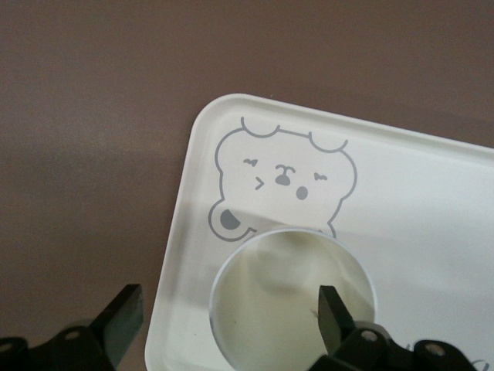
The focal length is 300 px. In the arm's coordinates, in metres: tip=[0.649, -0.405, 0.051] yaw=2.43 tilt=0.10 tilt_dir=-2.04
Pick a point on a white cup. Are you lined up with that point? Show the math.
White cup: pixel (265, 294)
Spot straight below the gripper: (230, 302)
Error right in the image ≈ 0.021 m
Error up in the image ≈ -0.010 m (measured parallel to the ground, though from here the point appears above the landing spot)
Image right, in the arm's axes = (cos(yaw), sin(yaw)) = (cos(2.43), sin(2.43)) = (-0.757, 0.653)
Image up, in the arm's axes = (-sin(yaw), cos(yaw)) = (-0.653, -0.757)
Move = error right · image right + error up · image up = 0.021 · (-0.757, 0.653) + (-0.010) · (-0.653, -0.757) = (-0.009, 0.021) m
Target = tip + move = (0.649, -0.405) + (-0.009, 0.021) = (0.640, -0.384) m
Length of the move = √((-0.009)² + 0.021²) = 0.023 m
Lined up (within 0.02 m)? 0.023 ≥ 0.02, so no
